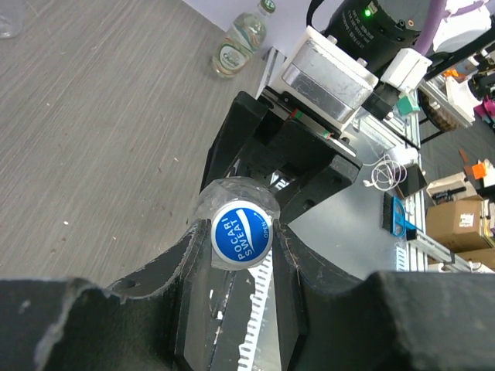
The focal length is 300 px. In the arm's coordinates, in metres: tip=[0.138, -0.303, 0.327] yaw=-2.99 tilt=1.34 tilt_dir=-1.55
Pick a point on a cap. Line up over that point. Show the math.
Cap: at (240, 237)
Spot straight below the gripper: (124, 287)
Gap right in the image ≈ -0.008 m (as if seen from straight overhead; perspective puts the point's pixel right of the landing spot)
Gap up in the image ≈ -0.011 m (as if seen from straight overhead; perspective puts the point's pixel above the landing spot)
Image right, in the arm's axes = (cos(yaw), sin(yaw)) = (cos(-2.99), sin(-2.99)) = (-0.989, -0.151)
Image up, in the arm's axes = (-sin(yaw), cos(yaw)) = (0.151, -0.989)
Move = gap right × image right + gap up × image up = -0.008 × (-0.989, -0.151) + (-0.011) × (0.151, -0.989) = (0.006, 0.012) m
Goal = tip + move = (0.138, -0.303) + (0.006, 0.012) = (0.144, -0.291) m
Distance to move = √(0.006² + 0.012²) = 0.013 m
Lined up already (within 0.02 m)? 0.013 < 0.02, so yes
